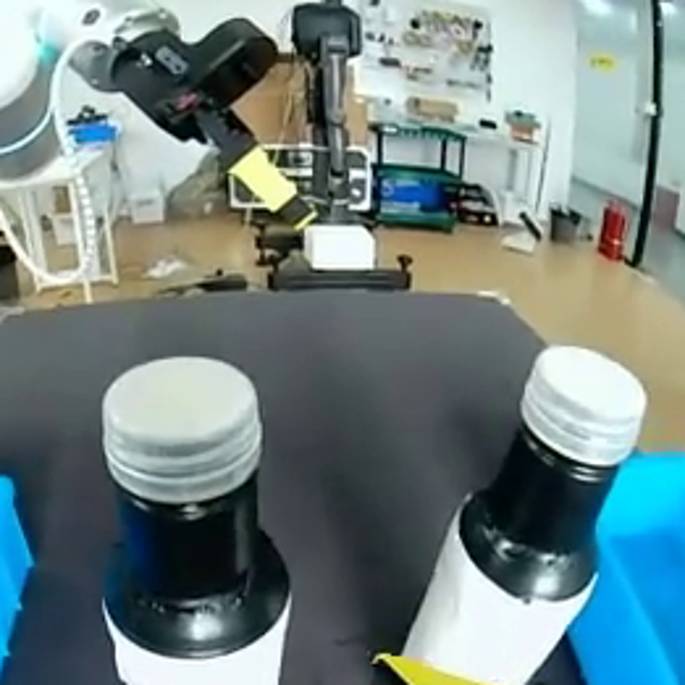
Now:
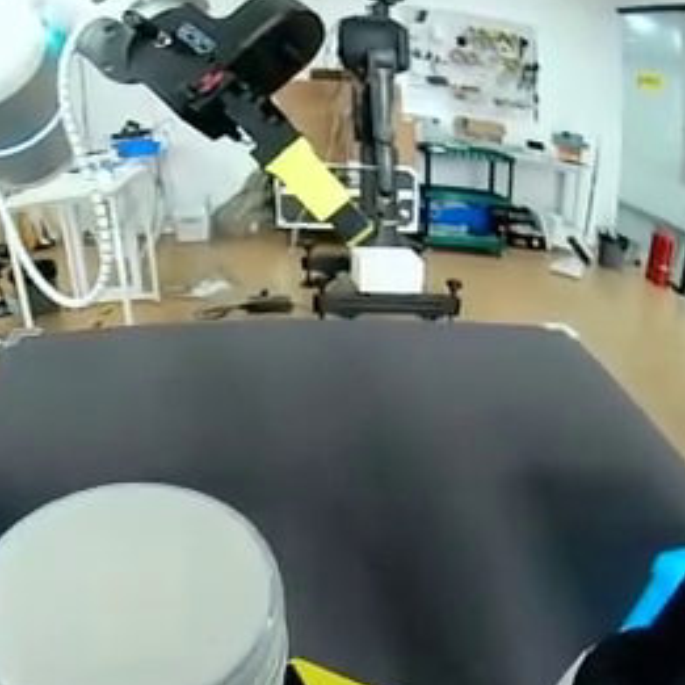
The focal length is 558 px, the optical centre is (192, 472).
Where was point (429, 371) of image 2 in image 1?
[371, 334]
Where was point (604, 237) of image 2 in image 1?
[556, 213]
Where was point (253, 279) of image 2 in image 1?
[208, 259]
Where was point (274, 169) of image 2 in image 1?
[235, 170]
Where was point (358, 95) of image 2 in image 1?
[311, 80]
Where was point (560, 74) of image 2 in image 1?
[513, 56]
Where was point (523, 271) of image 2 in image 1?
[474, 246]
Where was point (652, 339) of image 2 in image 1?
[602, 310]
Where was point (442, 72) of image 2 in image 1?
[395, 54]
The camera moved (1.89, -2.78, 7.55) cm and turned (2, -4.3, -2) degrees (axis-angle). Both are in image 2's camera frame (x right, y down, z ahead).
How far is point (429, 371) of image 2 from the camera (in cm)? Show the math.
In image 1: (371, 334)
Lens distortion: too large to triangulate
Estimated depth ≈ 49.1 cm
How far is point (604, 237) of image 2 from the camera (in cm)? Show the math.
In image 1: (556, 213)
Lens distortion: too large to triangulate
Estimated depth ≈ 308.5 cm
